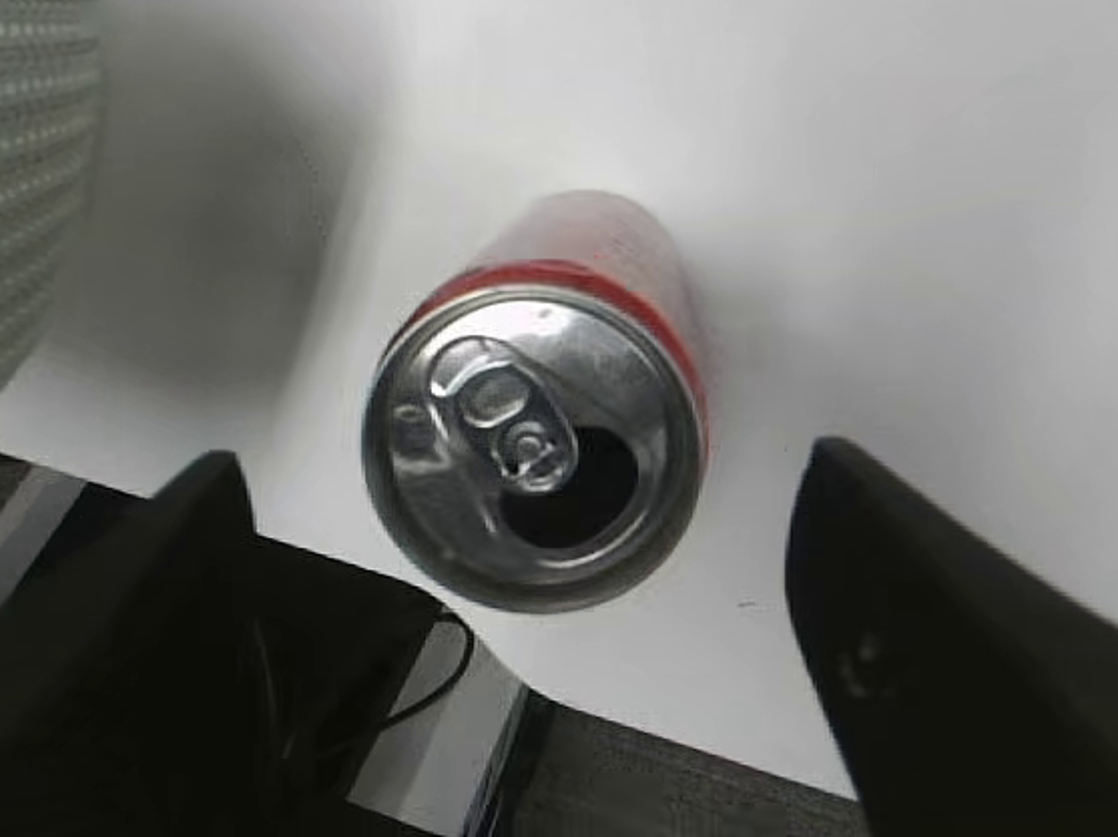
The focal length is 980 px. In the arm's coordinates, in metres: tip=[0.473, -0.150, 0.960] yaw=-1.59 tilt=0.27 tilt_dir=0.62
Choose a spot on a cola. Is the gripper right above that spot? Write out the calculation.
Cola: pixel (540, 438)
Where the gripper would land: (553, 441)
Error right in the image ≈ -0.002 m
Error up in the image ≈ 0.000 m
Image right, in the arm's axes = (cos(yaw), sin(yaw)) = (cos(-1.59), sin(-1.59)) = (-0.019, -1.000)
Image up, in the arm's axes = (-sin(yaw), cos(yaw)) = (1.000, -0.019)
Move = error right × image right + error up × image up = -0.002 × (-0.019, -1.000) + 0.000 × (1.000, -0.019) = (0.000, 0.002) m
Goal = tip + move = (0.473, -0.150) + (0.000, 0.002) = (0.473, -0.148) m
Length of the move = √(0.000² + 0.002²) = 0.002 m
Lined up (within 0.02 m)? 0.002 < 0.02, so yes
